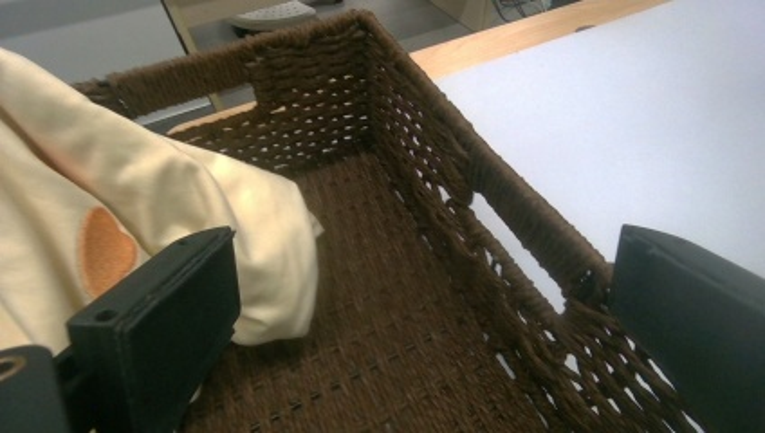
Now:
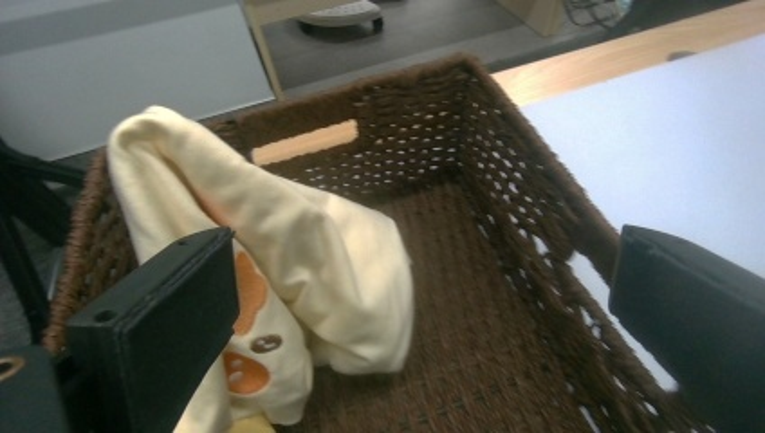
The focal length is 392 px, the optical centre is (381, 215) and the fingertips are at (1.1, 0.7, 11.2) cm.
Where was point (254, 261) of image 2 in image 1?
[117, 218]
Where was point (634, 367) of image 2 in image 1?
[532, 297]
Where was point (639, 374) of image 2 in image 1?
[537, 303]
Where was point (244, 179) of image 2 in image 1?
[88, 120]
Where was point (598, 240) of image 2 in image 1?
[486, 172]
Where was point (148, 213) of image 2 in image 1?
out of view
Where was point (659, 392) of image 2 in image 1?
[553, 316]
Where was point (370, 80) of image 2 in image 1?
[260, 38]
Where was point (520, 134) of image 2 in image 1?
[412, 80]
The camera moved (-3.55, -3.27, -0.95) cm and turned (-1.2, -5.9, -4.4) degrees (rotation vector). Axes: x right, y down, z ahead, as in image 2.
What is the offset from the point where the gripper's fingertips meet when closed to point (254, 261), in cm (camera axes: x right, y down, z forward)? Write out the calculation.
Match in image 1: (117, 218)
Lens distortion: small
Without the rotation = (117, 218) rotated by (1.2, 5.9, 4.4) degrees = (173, 192)
Disparity in x = 173 - 254 = -81 px
Pixels from centre = 173 - 381 = -208 px
Depth = (focal length * move right - pixels from centre * move ahead) / disparity = (392 * (-3.55) - (-208) * (-0.95)) / (-81) = (-1391.6 - 197.6) / (-81) = -1589.2 / (-81) = 19.6 cm
Right of the camera = (x - centre x) * depth / focal length = (254 - 381) * 19.6 / 392 = -6.4 cm
Down from the camera = (y - centre y) * depth / focal length = (261 - 215) * 19.6 / 392 = 2.3 cm
From the fingertips = (right, down, depth) - fingertips = (-6.4, 2.3, 19.6) - (1.1, 0.7, 11.2) = (-7.5, 1.6, 8.4) cm
Would the fingertips close on that exact spot? no
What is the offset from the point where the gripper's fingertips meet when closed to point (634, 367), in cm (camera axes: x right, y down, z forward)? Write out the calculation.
Match in image 1: (532, 297)
Lens distortion: small
Without the rotation = (532, 297) rotated by (1.2, 5.9, 4.4) degrees = (573, 305)
Disparity in y = 305 - 367 = -62 px
Pixels from centre = 305 - 215 = 90 px
Depth = (focal length * move down - pixels from centre * move ahead) / disparity = (392 * (-3.27) - 90 * (-0.95)) / (-62) = (-1281.84 - (-85.5)) / (-62) = -1196.34 / (-62) = 19.3 cm
Right of the camera = (x - centre x) * depth / focal length = (634 - 381) * 19.3 / 392 = 12.5 cm
Down from the camera = (y - centre y) * depth / focal length = (367 - 215) * 19.3 / 392 = 7.5 cm
From the fingertips = (right, down, depth) - fingertips = (12.5, 7.5, 19.3) - (1.1, 0.7, 11.2) = (11.4, 6.8, 8.1) cm
Would the fingertips close on that exact spot? no
